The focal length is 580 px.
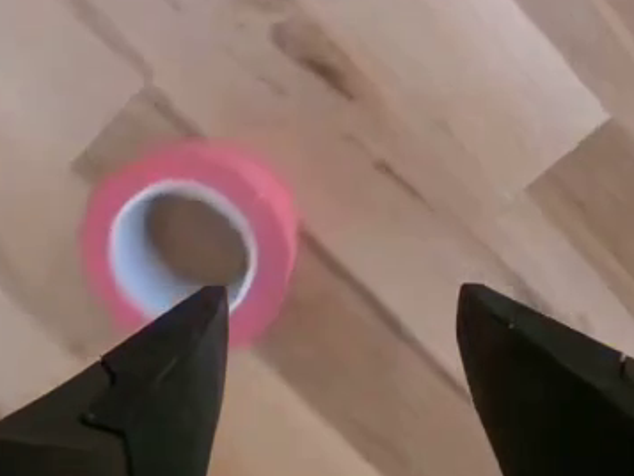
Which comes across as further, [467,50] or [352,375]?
[352,375]

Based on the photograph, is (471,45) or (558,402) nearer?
(558,402)

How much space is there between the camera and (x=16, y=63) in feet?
0.56

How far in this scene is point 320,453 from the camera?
201 millimetres

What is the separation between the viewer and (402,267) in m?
0.18

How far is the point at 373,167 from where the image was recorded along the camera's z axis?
17.2 cm

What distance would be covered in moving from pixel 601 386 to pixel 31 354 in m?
0.19

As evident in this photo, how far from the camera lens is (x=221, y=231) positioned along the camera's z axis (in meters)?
0.18

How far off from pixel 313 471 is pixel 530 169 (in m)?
0.12

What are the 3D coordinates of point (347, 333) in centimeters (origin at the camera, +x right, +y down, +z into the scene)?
(1.0, 3.0, 18.8)

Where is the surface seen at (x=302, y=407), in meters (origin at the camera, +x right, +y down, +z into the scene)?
(-0.005, 0.057, 0.196)

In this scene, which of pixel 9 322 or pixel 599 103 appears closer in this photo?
pixel 599 103

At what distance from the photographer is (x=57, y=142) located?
0.585ft

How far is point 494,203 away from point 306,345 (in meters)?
0.07

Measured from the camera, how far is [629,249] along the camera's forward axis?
0.566ft

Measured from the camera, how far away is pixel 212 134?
17.3cm

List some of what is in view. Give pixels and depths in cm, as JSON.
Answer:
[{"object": "pink tape", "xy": [187, 245], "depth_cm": 18.4}]
